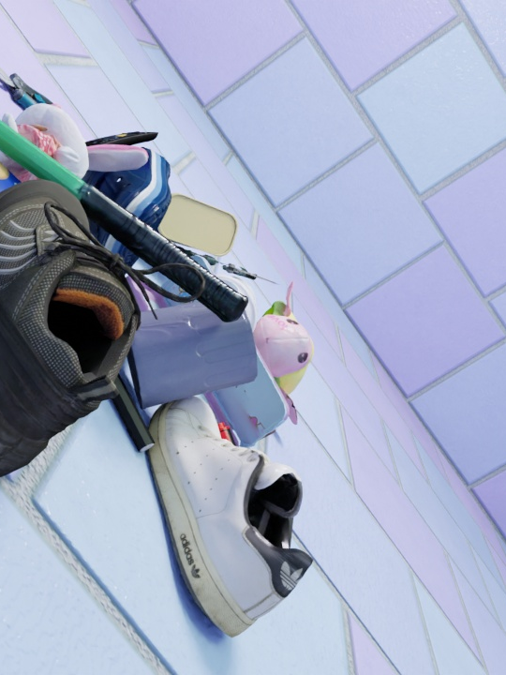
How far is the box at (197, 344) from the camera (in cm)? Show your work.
Edge pixels: (241, 269), (242, 446)
Physical size across the view ≈ 18.4 cm
Size in pixels = √((242 - 241)² + (446 - 269)²) = 177 px
Focal length ≈ 860 px
Distance from the camera = focal length × physical size / size in pixels = 860 × 18.4 / 177 = 89.4 cm
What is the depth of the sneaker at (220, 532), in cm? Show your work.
Edge pixels: (180, 399), (245, 631)
Physical size across the view ≈ 19.5 cm
Size in pixels = √((245 - 180)² + (631 - 399)²) = 241 px
Distance from the camera = focal length × physical size / size in pixels = 860 × 19.5 / 241 = 69.6 cm
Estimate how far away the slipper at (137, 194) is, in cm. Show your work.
Edge pixels: (128, 145), (129, 264)
Physical size across the view ≈ 13.1 cm
Size in pixels = √((129 - 128)² + (264 - 145)²) = 119 px
Distance from the camera = focal length × physical size / size in pixels = 860 × 13.1 / 119 = 94.7 cm
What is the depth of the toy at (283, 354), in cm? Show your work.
Edge pixels: (289, 285), (296, 423)
Physical size across the view ≈ 18.4 cm
Size in pixels = √((296 - 289)² + (423 - 285)²) = 138 px
Distance from the camera = focal length × physical size / size in pixels = 860 × 18.4 / 138 = 114.7 cm
